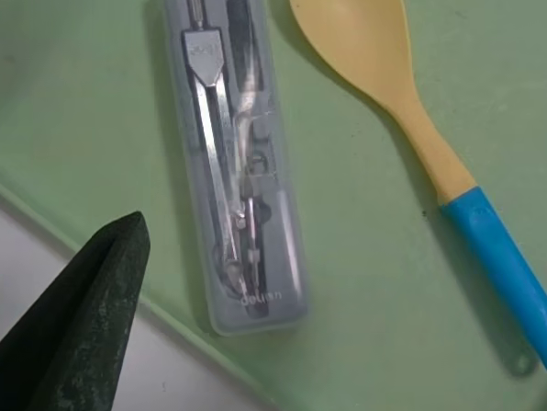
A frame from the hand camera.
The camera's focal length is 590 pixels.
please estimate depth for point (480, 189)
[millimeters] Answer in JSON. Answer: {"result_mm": 221}
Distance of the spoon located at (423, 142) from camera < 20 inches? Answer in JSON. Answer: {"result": true}
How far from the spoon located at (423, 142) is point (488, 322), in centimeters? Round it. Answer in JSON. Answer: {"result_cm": 7}
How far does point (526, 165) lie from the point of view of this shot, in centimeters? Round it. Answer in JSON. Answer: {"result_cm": 22}
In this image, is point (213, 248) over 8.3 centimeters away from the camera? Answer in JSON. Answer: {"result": true}
